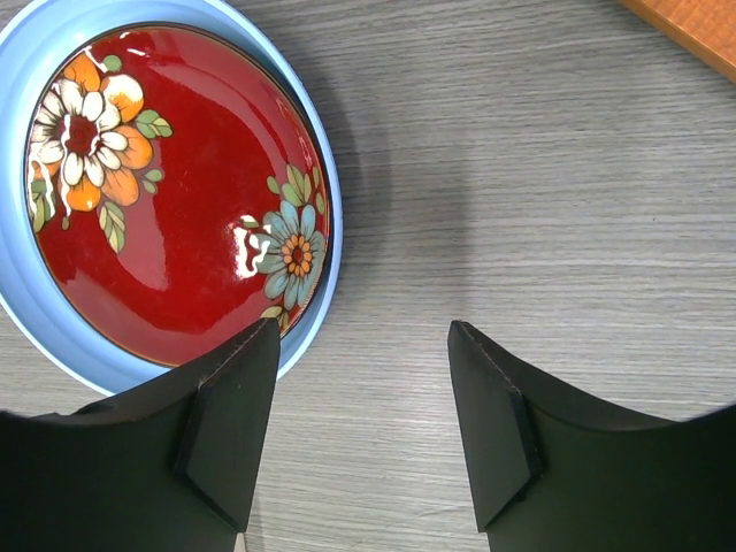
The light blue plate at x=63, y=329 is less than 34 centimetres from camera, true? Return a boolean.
true

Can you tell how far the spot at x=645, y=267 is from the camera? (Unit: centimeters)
18.9 centimetres

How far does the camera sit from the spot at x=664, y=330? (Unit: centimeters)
19.4 centimetres

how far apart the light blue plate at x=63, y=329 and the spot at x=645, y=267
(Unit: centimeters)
28.6 centimetres

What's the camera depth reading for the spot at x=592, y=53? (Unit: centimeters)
17.5 centimetres

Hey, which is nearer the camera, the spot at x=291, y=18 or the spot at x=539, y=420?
the spot at x=539, y=420

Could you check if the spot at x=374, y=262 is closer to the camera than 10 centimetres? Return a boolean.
false

